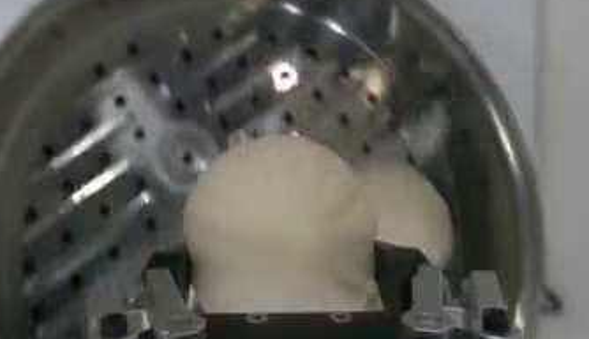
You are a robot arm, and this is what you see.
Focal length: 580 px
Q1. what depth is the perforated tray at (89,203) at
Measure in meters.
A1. 0.327 m.

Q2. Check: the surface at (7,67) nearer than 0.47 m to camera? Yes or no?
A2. Yes.

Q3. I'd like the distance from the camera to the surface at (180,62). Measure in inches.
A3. 13.9 in.

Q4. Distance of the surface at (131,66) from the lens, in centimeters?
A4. 34.4 cm.

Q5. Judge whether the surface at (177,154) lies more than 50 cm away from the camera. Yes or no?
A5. No.

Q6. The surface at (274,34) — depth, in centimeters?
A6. 36.9 cm.

